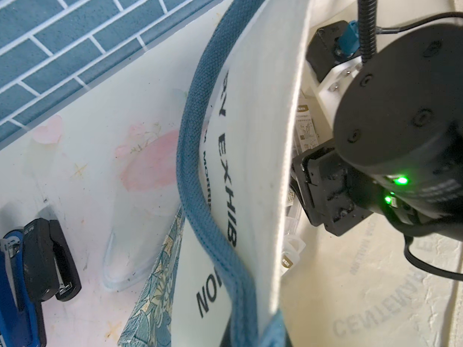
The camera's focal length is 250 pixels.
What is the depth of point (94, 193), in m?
0.371
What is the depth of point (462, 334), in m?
0.275
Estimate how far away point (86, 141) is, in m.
0.399
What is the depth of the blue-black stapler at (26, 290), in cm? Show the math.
Real size ≈ 15.3 cm
Endpoints: (6, 234), (46, 342)
Size in pixels = √((46 − 6)² + (342 − 234)²) = 115 px
Distance from the camera = focal length × real size / size in pixels = 250 × 15.3 / 115 = 33.3 cm
